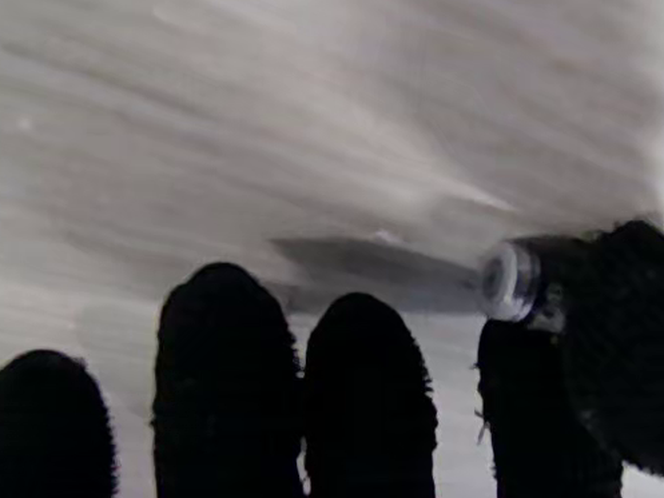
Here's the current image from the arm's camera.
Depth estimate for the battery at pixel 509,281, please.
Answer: 9.6 centimetres
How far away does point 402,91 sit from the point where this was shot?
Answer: 7.1 centimetres
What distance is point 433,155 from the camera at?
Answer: 7.9 centimetres
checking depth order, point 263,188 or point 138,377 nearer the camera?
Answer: point 263,188
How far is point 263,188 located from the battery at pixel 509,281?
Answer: 3.4 centimetres
